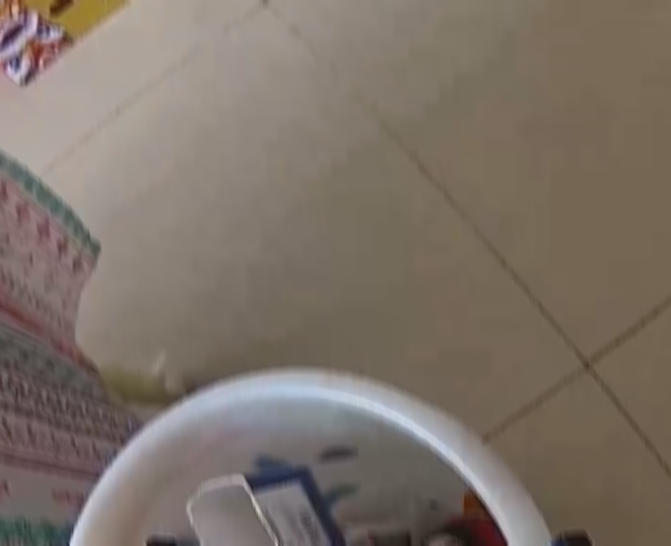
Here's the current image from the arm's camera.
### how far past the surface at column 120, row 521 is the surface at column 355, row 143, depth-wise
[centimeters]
about 44.1 cm

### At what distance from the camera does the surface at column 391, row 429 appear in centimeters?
about 23.7 cm

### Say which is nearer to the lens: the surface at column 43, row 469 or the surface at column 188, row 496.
the surface at column 188, row 496

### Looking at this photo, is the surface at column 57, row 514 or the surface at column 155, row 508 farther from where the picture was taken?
the surface at column 57, row 514

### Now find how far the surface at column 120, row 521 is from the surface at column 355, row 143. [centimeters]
about 51.0 cm

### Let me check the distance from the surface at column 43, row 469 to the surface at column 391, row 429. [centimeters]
about 19.7 cm

